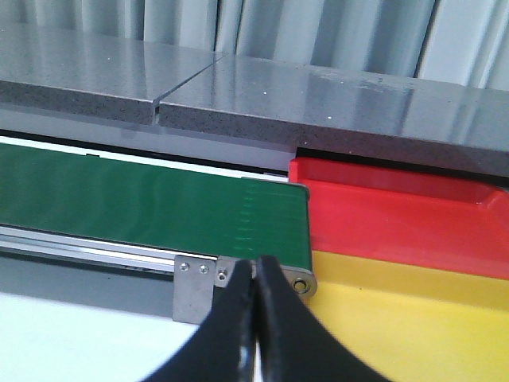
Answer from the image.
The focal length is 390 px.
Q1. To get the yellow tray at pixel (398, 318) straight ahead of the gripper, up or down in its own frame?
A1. down

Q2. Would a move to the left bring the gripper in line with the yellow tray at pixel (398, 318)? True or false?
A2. false

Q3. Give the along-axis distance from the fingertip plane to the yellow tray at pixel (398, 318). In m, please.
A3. approx. 0.201 metres

